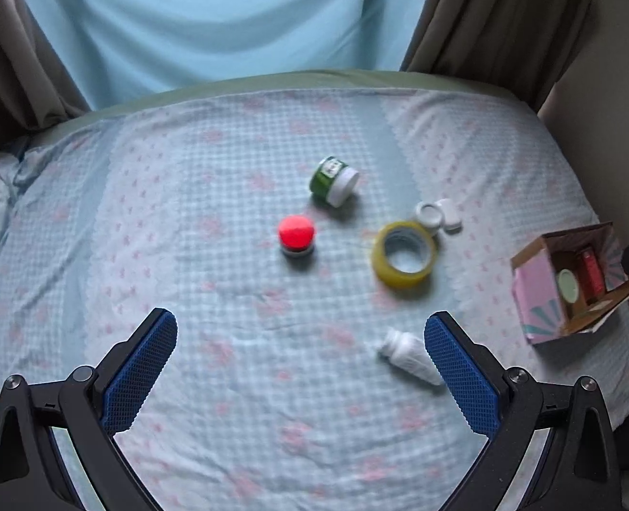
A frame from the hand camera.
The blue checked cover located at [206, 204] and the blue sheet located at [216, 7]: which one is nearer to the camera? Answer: the blue checked cover
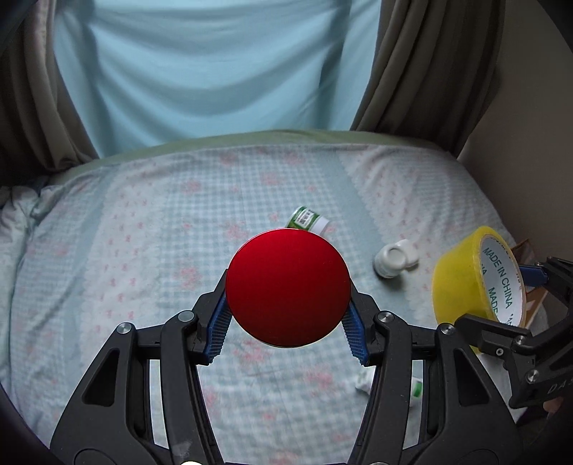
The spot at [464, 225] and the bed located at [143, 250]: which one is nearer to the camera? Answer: the bed located at [143, 250]
